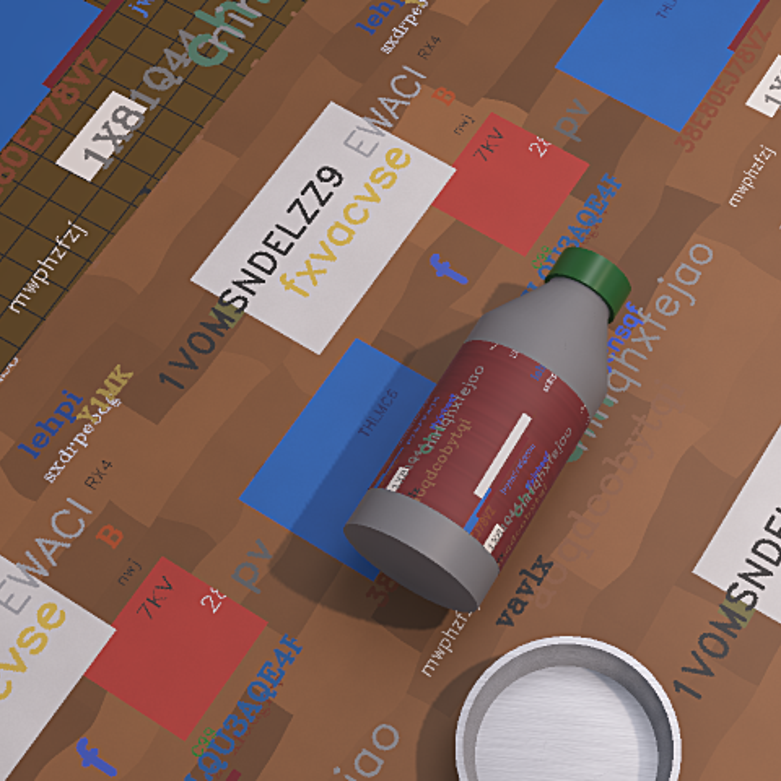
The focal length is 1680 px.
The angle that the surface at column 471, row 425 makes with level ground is 7°.
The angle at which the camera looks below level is 66°.
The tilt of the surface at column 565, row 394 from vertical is 48°.
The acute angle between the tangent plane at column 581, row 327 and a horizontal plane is 39°.
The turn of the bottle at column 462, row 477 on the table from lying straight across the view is 58°.
